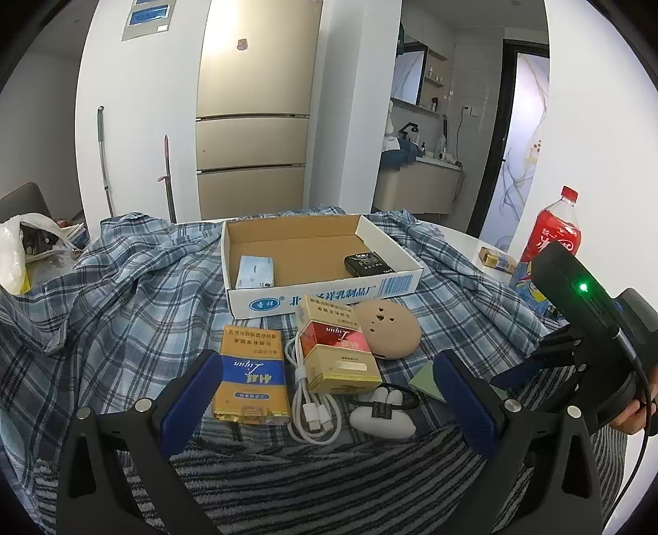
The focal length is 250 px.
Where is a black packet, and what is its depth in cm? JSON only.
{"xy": [367, 263], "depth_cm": 34.1}
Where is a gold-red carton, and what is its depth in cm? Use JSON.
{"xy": [335, 350], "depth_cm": 18.9}
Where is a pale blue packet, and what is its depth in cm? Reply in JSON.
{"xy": [255, 271], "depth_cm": 28.5}
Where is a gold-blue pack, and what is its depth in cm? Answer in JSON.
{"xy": [251, 380], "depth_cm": 17.4}
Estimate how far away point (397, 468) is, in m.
0.124
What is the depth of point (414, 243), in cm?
41.8
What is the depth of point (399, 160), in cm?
136.5
